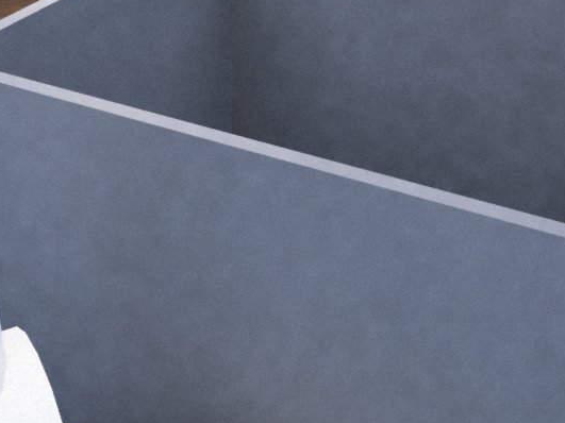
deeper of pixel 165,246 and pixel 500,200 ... pixel 500,200
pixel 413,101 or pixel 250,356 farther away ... pixel 413,101
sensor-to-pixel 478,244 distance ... 391 mm
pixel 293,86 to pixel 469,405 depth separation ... 322 mm
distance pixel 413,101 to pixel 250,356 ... 292 mm
